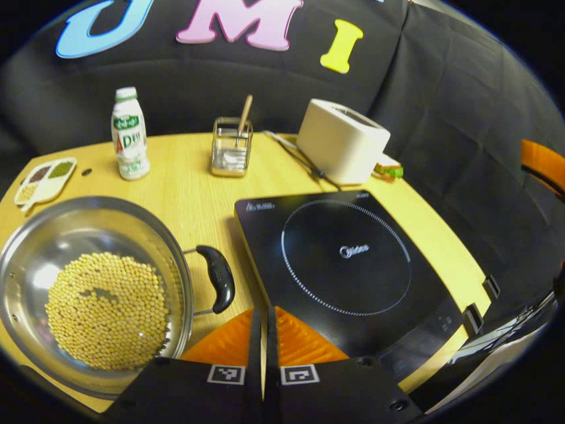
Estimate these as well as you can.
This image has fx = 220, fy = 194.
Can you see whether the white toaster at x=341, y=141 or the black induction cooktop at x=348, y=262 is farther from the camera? white toaster
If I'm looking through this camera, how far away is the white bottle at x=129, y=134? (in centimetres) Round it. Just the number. 27
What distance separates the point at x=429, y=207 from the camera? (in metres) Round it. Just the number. 0.48
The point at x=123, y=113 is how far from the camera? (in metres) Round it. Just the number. 0.24
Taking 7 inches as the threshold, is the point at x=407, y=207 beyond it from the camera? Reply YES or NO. YES
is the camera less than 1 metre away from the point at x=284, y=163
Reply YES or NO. YES
